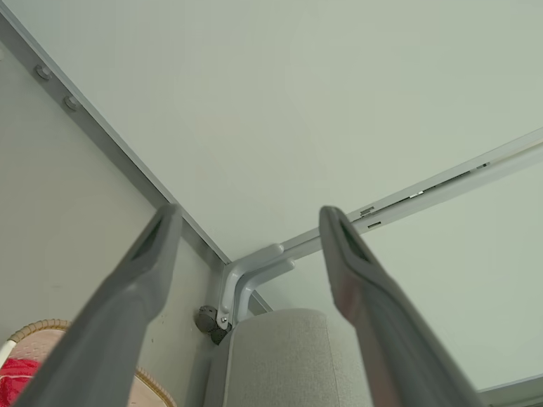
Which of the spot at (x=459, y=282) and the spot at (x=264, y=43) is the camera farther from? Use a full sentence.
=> Of the two, the spot at (x=459, y=282) and the spot at (x=264, y=43), the farther is the spot at (x=459, y=282).
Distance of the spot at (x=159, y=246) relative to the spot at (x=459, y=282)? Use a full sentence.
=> The Euclidean distance from the spot at (x=459, y=282) to the spot at (x=159, y=246) measures 113.3 centimeters.
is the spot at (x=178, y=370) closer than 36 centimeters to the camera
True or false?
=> false
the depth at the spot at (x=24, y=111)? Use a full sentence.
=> The spot at (x=24, y=111) appears at a camera distance of 64.9 centimeters.
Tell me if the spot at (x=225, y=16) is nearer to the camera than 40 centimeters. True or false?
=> false
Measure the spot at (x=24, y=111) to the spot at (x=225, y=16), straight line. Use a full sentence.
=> The actual distance between the spot at (x=24, y=111) and the spot at (x=225, y=16) is close to 44.5 centimeters.
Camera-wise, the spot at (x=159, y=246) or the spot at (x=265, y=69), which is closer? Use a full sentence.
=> Looking at the spot at (x=159, y=246) and the spot at (x=265, y=69), what sits nearer the lens is the spot at (x=159, y=246).
